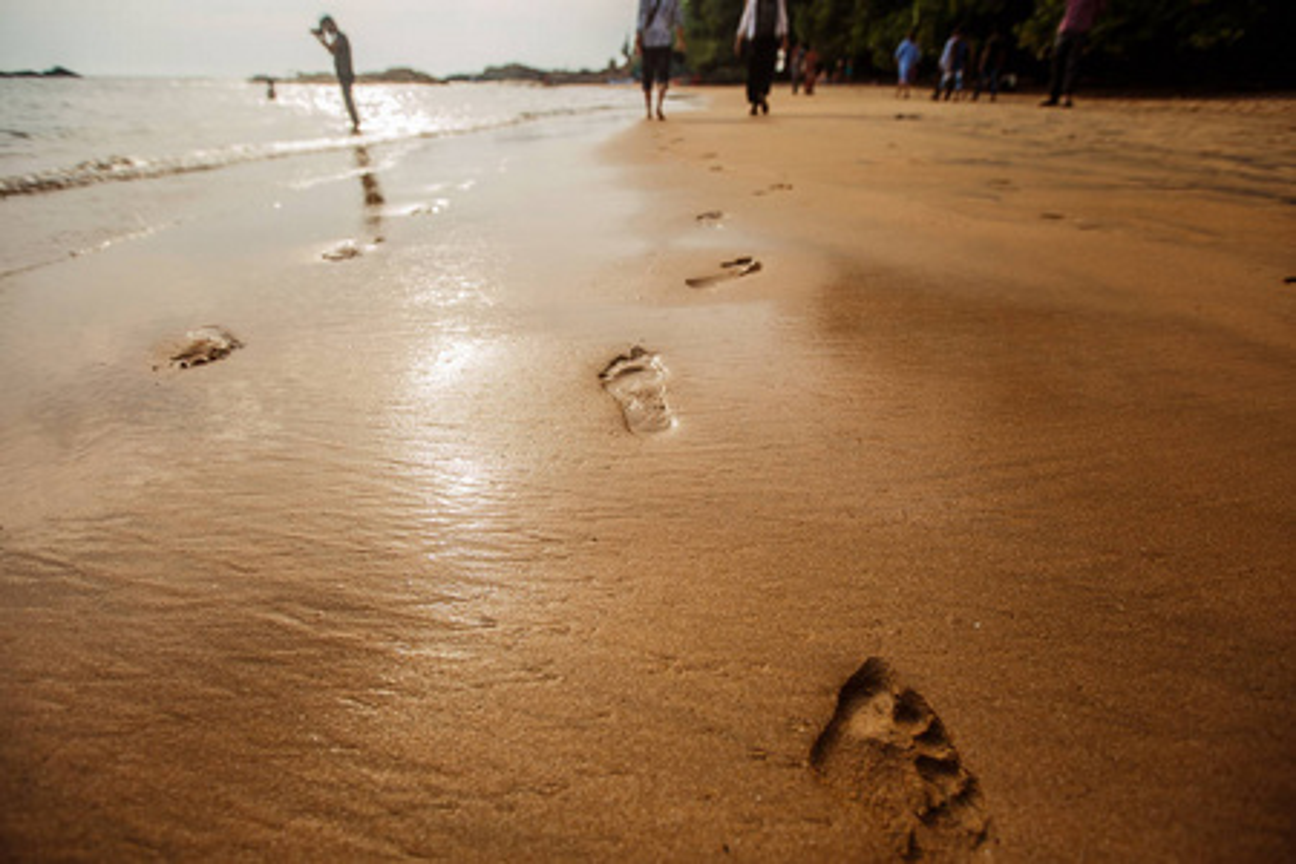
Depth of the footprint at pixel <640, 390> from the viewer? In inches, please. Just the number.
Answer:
42.4
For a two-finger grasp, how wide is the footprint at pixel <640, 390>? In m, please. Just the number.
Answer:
0.082
